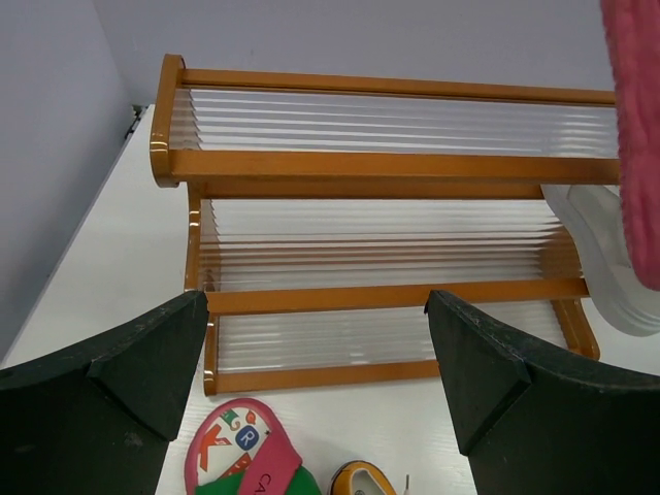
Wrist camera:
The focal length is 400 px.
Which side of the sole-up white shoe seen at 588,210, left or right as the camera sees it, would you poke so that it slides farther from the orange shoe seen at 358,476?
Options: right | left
left

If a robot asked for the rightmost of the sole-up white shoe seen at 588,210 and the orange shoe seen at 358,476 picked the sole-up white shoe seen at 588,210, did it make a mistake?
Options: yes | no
no

